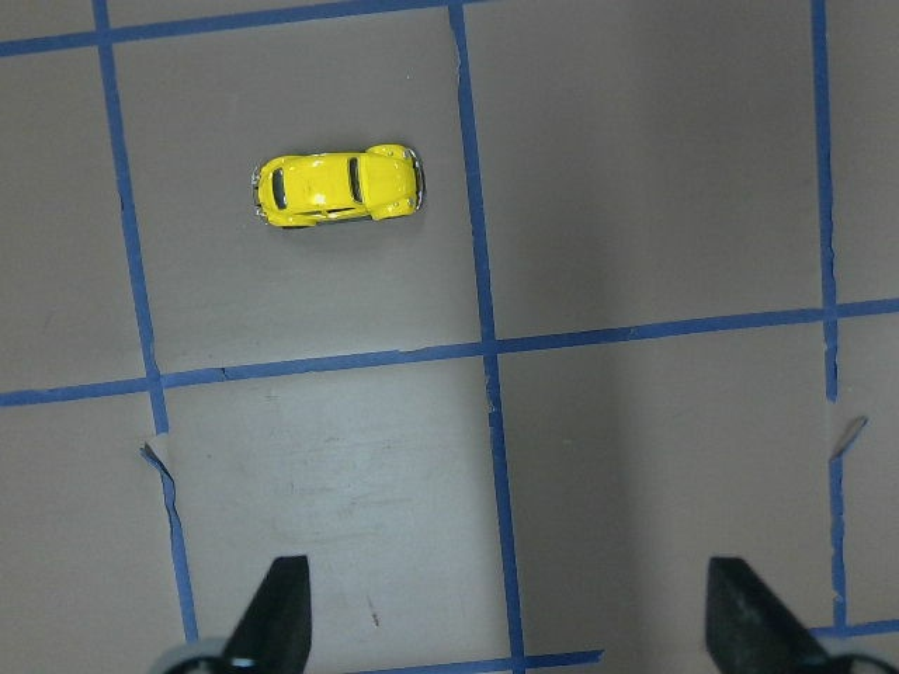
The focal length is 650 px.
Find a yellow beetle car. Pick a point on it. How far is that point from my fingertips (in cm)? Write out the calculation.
Where the fingertips would meet: pixel (503, 572), depth ≈ 16.0 cm
Yellow beetle car: pixel (301, 190), depth ≈ 42.3 cm
Forward = object depth − fingertip depth = 42.3 − 16.0 = 26.3 cm
Right of the fingertips ≈ -11.2 cm
Down from the fingertips ≈ -15.3 cm
Total distance = √(forward² + right² + down²) = √(26.3² + (-11.2)² + (-15.3)²) = 32.4 cm
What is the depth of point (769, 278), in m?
0.457
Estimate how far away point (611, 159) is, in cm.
44.8
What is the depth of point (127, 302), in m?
0.460
